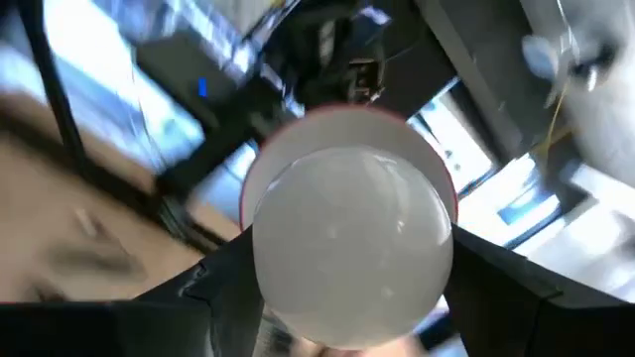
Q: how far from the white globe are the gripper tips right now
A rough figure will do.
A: 1 inch.
